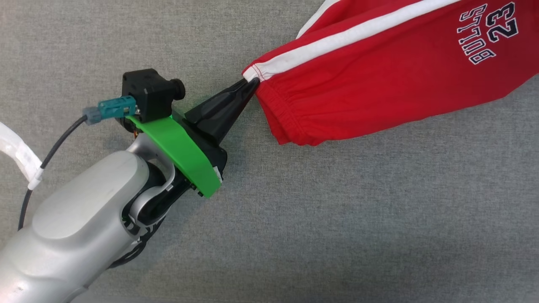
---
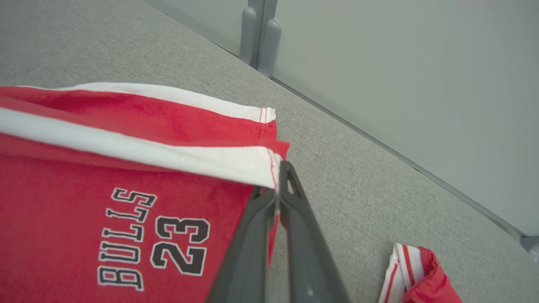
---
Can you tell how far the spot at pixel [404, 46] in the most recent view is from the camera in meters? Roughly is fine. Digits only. 0.39
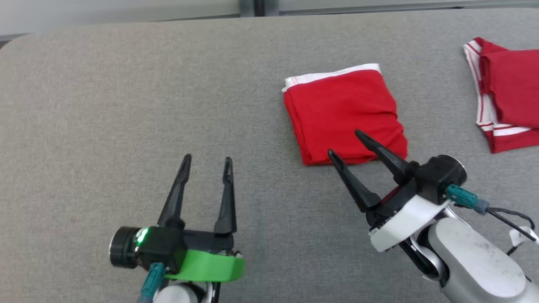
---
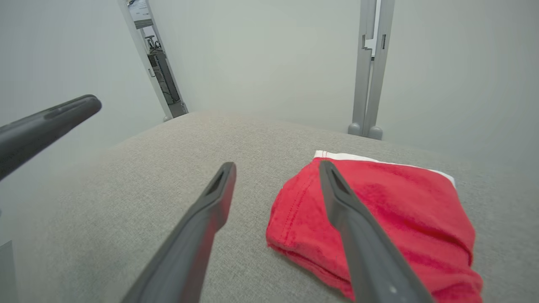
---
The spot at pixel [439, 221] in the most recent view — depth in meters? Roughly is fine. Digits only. 0.17
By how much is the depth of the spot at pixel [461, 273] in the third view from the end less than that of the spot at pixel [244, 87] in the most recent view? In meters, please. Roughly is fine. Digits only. 0.72
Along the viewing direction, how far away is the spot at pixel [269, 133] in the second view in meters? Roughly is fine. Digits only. 0.21
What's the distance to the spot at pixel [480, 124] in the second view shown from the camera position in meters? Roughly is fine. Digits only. 0.43
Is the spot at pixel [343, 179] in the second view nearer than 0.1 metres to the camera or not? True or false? False.
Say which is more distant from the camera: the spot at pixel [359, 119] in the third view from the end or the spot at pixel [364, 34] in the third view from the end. spot at pixel [359, 119] in the third view from the end
